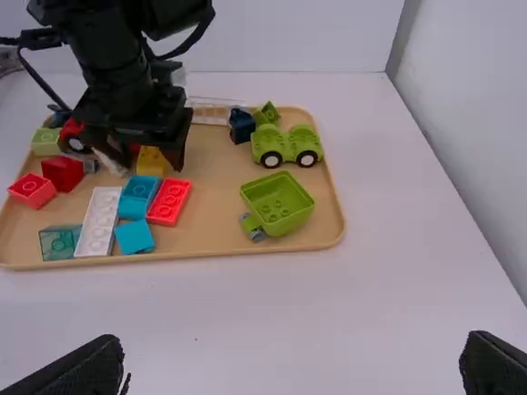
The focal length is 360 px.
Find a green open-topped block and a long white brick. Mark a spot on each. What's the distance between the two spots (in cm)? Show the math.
Green open-topped block: at (278, 203), depth ~ 41.3 cm
Long white brick: at (98, 221), depth ~ 38.7 cm
Offset across the image ~ 19.6 cm
Depth offset = 41.3 - 38.7 = 2.6 cm
Straight-line distance = sqrt(offset across the image**2 + depth offset**2) = sqrt(19.6**2 + 2.6**2) = 19.8 cm
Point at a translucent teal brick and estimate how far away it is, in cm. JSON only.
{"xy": [60, 242], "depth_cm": 36.7}
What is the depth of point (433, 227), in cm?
44.7
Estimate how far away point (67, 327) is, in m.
0.325
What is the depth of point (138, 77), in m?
0.332
